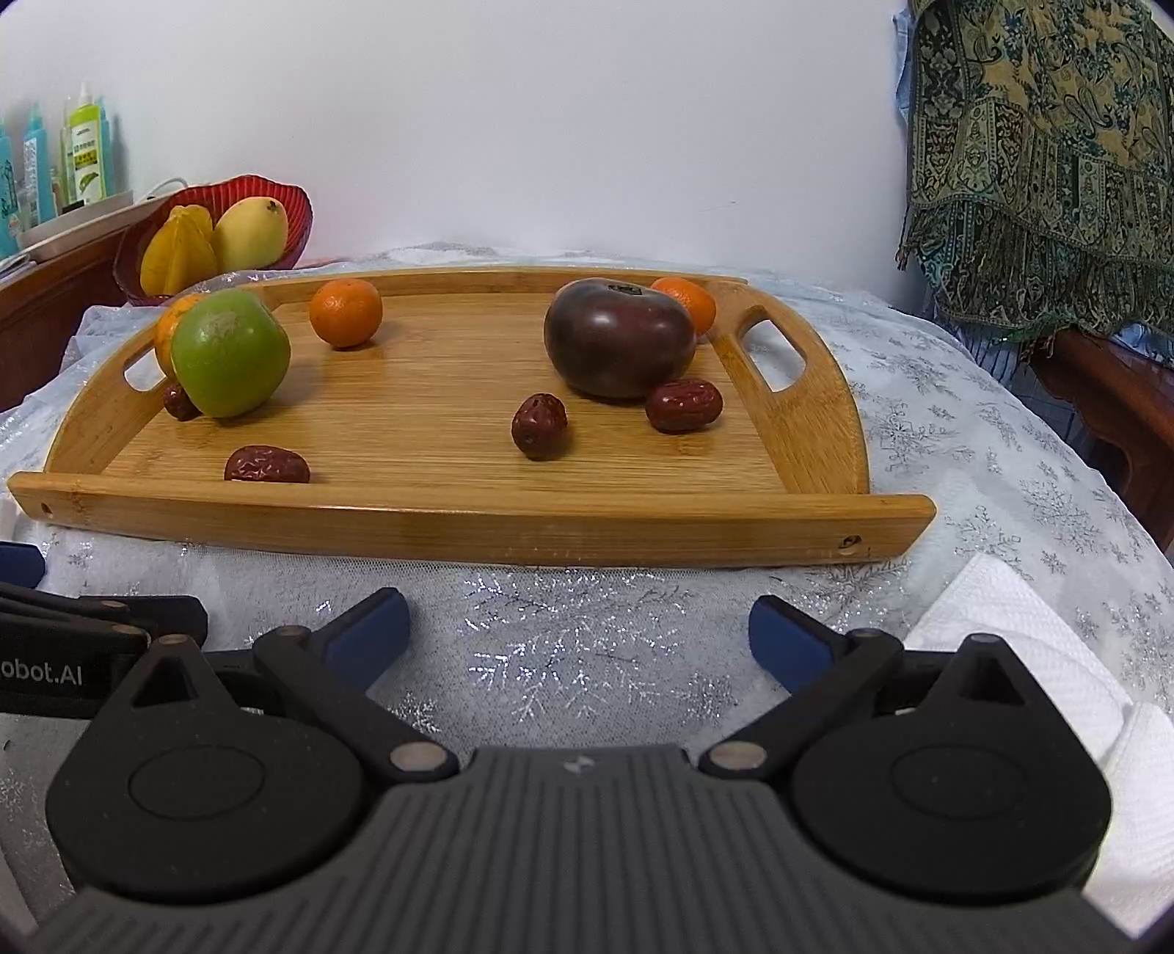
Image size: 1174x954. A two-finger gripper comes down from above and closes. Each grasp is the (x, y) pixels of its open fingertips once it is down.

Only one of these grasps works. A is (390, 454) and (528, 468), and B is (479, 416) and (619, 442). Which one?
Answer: B

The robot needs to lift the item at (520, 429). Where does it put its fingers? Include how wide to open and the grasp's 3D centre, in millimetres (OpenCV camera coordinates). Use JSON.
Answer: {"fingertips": [[484, 439], [594, 434]], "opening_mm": 41, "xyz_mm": [-16, -12, 203]}

